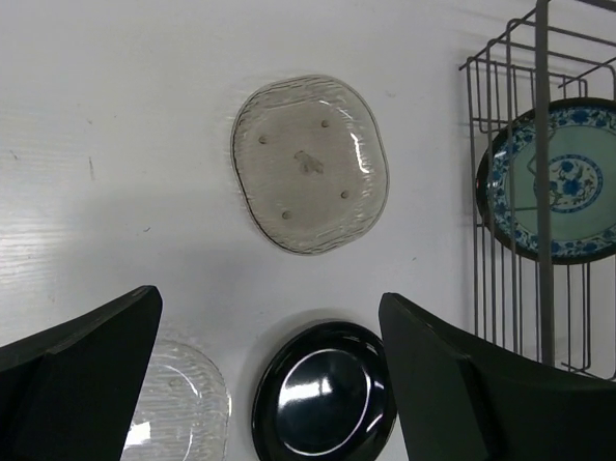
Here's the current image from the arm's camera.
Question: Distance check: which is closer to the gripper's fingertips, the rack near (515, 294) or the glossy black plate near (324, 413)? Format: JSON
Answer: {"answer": "glossy black plate"}

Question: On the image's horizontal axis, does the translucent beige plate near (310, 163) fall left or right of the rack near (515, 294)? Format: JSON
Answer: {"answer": "left"}

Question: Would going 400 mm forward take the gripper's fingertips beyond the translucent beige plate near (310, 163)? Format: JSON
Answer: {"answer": true}

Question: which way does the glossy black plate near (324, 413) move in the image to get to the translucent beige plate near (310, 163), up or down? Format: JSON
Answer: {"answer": "up"}

